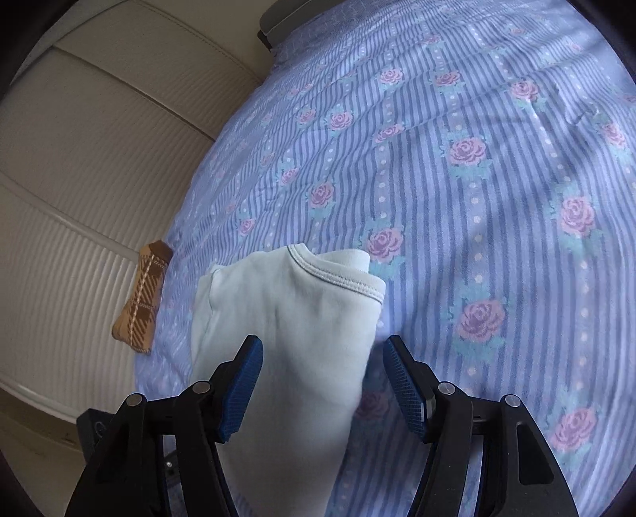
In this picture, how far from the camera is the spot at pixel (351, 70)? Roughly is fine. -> 9 in
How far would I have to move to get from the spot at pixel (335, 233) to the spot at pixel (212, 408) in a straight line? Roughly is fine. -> 5 in
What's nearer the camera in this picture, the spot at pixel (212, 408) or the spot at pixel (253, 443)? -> the spot at pixel (212, 408)
